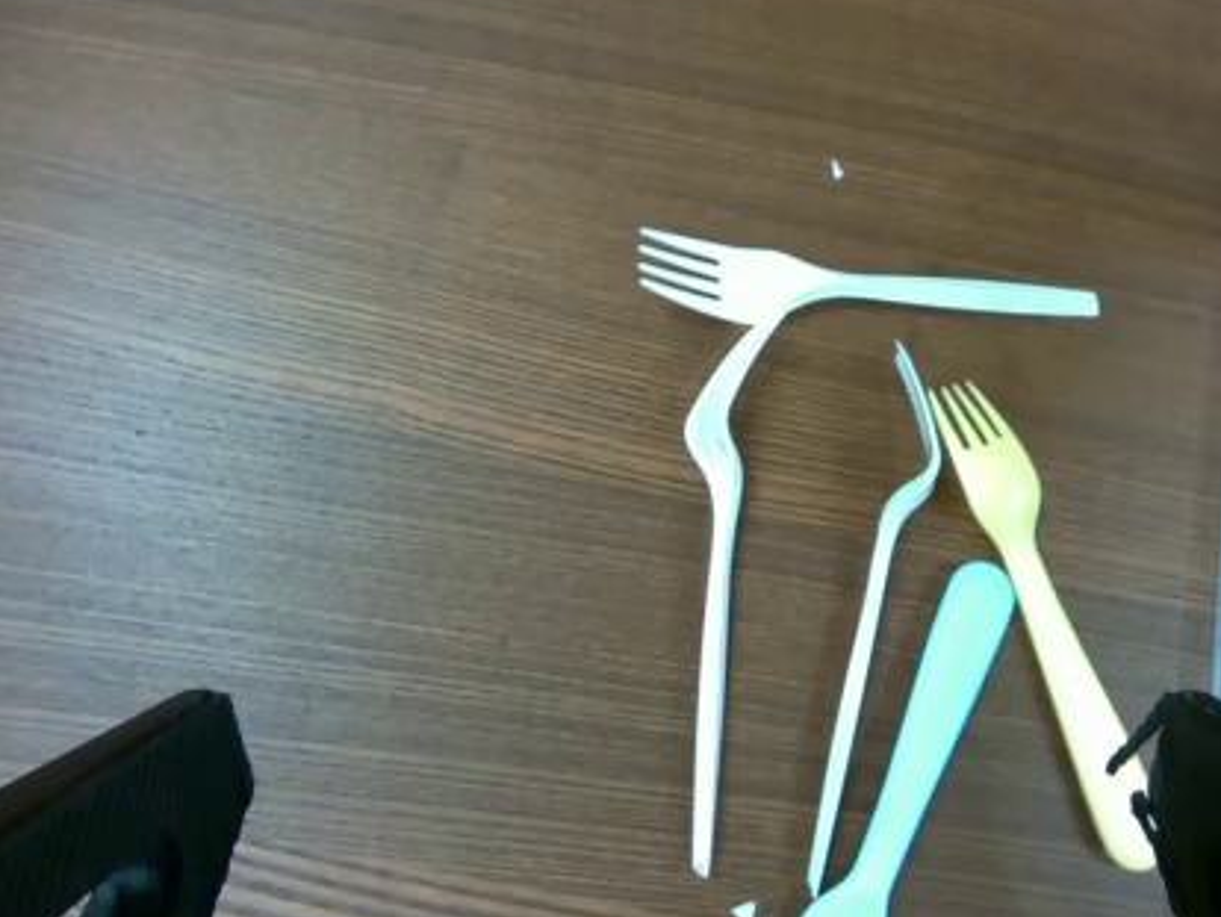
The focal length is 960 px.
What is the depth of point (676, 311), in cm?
32.0
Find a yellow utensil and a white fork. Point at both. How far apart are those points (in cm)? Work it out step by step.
Yellow utensil: pixel (992, 467), depth ≈ 31.5 cm
White fork: pixel (744, 284), depth ≈ 32.4 cm
Gap in the image plane ≈ 10.2 cm
Depth gap = 32.4 − 31.5 = 0.9 cm
Total distance = √(gap in the image plane² + depth gap²) = √(10.2² + 0.9²) = 10.2 cm
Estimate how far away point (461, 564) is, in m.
0.289
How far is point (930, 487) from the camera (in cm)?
31.5
